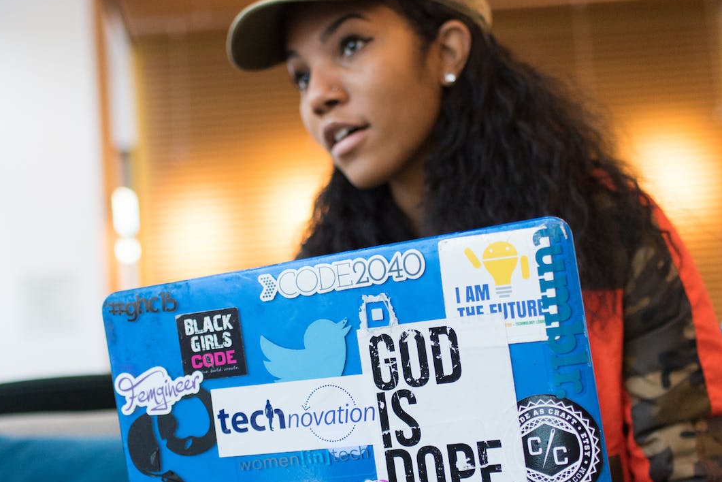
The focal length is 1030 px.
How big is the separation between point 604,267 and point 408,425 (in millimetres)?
385

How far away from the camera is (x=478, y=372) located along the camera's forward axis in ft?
2.33

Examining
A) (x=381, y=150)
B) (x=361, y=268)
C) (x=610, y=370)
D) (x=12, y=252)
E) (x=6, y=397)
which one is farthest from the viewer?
(x=12, y=252)

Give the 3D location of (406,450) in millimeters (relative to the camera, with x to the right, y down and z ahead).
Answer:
(32, 148, 722)

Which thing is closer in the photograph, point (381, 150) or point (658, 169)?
point (381, 150)

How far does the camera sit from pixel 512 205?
3.82ft

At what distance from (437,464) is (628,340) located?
14.9 inches

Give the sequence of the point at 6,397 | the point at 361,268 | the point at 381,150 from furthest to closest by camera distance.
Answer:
the point at 6,397 > the point at 381,150 > the point at 361,268

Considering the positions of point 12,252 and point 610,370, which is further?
point 12,252

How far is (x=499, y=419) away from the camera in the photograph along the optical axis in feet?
2.32

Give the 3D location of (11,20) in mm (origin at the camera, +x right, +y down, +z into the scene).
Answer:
(-1534, -965, 4515)

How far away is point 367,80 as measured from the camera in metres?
1.20

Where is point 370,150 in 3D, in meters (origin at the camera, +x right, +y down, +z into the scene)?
(0.01, -0.11, 1.22)

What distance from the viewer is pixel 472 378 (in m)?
0.71

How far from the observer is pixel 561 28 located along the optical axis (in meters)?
5.19

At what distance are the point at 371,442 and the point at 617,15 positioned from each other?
481 centimetres

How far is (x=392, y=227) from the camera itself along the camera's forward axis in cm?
133

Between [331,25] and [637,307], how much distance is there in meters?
0.49

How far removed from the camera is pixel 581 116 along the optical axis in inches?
50.3

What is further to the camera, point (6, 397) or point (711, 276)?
point (711, 276)

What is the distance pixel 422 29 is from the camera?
125cm

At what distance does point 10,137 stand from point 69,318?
0.85 m

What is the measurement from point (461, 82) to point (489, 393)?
63 centimetres
